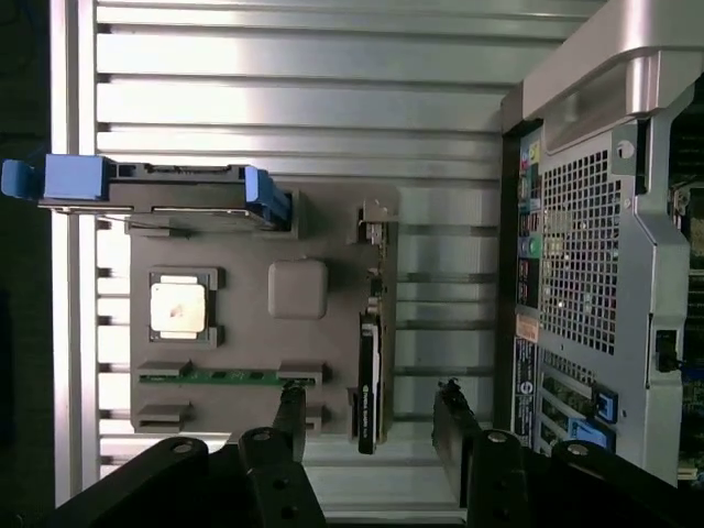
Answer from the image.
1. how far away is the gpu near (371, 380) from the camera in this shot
It's 285 millimeters away.
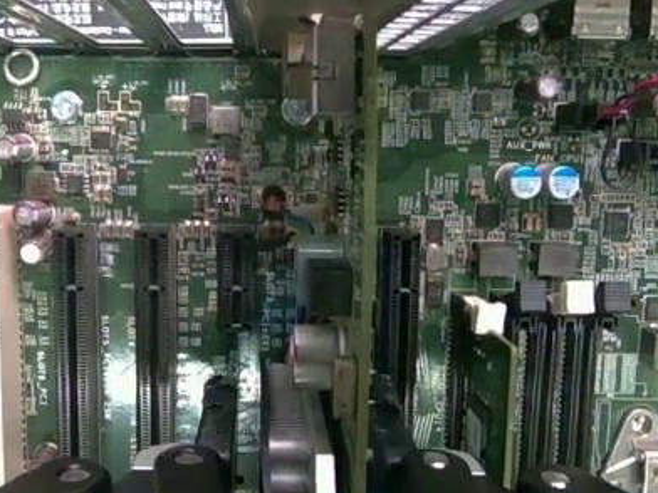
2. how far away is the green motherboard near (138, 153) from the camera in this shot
It's 162 millimeters away.
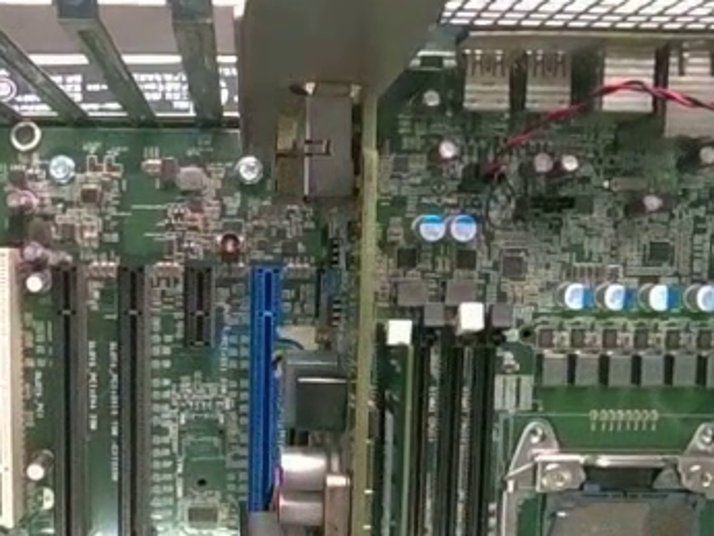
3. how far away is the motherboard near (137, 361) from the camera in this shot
It's 243 millimeters away.
